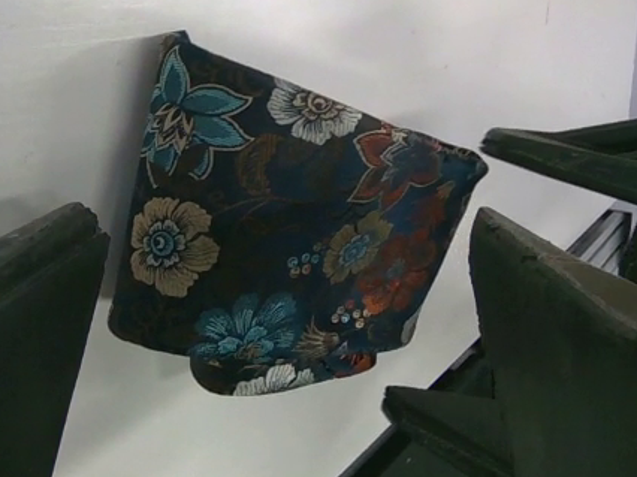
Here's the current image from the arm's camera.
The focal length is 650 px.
Are you pointing at the fabric at (x=301, y=199) closely enough that the miss is under 2.5 centimeters? (yes/no)
yes
